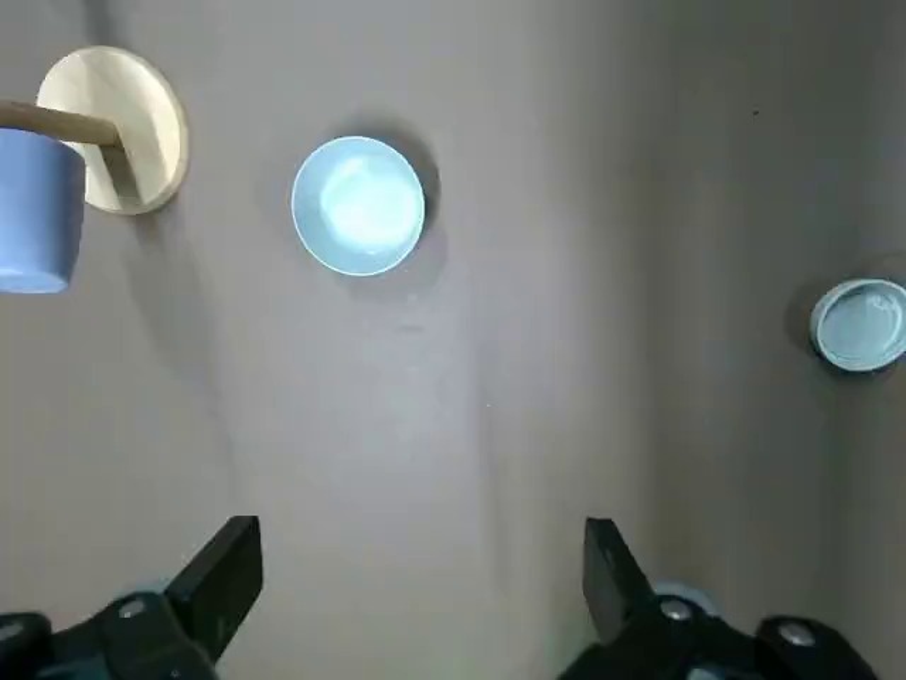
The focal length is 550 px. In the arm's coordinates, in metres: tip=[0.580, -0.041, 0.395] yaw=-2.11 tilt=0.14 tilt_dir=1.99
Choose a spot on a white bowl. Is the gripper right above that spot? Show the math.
White bowl: at (358, 203)
Going straight down, the gripper lands at: (486, 303)
Error right in the image ≈ -0.120 m
Error up in the image ≈ 0.096 m
Image right, in the arm's axes = (cos(yaw), sin(yaw)) = (cos(-2.11), sin(-2.11)) = (-0.513, -0.858)
Image up, in the arm's axes = (-sin(yaw), cos(yaw)) = (0.858, -0.513)
Move = error right * image right + error up * image up = -0.120 * (-0.513, -0.858) + 0.096 * (0.858, -0.513) = (0.144, 0.054) m
New position = tip + move = (0.580, -0.041) + (0.144, 0.054) = (0.724, 0.013) m
Length of the move = sqrt(0.144^2 + 0.054^2) = 0.154 m
Lined up (within 0.02 m)? 0.154 >= 0.02, so no
